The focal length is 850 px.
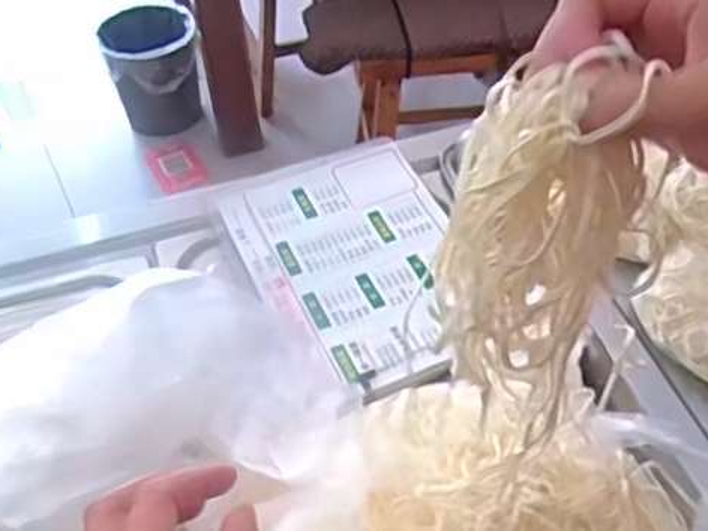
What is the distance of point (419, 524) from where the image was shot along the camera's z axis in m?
0.52

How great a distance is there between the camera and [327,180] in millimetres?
941

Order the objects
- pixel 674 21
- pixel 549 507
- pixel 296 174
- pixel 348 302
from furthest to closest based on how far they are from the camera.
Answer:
pixel 296 174 → pixel 348 302 → pixel 549 507 → pixel 674 21

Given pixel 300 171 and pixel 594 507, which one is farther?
pixel 300 171

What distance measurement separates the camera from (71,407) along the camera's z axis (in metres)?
0.57

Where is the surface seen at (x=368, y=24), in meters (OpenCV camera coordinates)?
(0.031, -0.517, 1.821)

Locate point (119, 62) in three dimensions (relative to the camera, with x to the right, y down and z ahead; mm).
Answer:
(-608, -527, 2227)

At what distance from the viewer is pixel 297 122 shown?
97.15 inches

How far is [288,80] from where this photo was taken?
2.44 meters

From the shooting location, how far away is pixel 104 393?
23.38 inches

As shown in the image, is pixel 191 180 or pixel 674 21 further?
pixel 191 180

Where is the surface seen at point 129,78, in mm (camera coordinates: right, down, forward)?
(-584, -487, 2236)

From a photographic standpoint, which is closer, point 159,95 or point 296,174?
point 296,174

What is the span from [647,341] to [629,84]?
46.5 cm

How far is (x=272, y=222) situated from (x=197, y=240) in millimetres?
86

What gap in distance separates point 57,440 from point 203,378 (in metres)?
0.14

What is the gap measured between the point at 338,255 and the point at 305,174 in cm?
13.3

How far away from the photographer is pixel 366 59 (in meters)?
1.82

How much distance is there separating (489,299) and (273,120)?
85.91 inches

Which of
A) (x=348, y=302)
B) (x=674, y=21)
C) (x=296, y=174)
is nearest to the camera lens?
(x=674, y=21)

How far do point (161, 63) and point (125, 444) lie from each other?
1820 mm

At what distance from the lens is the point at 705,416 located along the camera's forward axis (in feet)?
2.19

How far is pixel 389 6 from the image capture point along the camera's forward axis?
1853 millimetres
